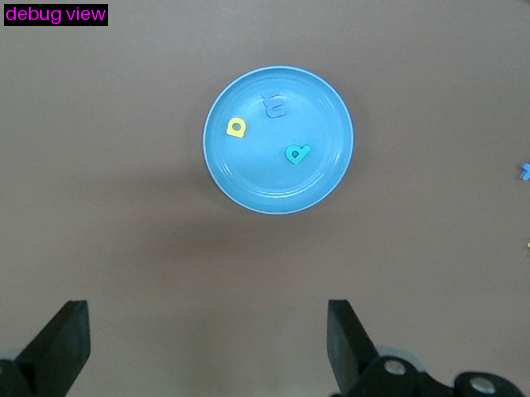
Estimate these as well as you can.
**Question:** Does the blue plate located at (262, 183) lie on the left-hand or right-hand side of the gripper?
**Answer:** right

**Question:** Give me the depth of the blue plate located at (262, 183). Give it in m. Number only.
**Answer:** 0.56

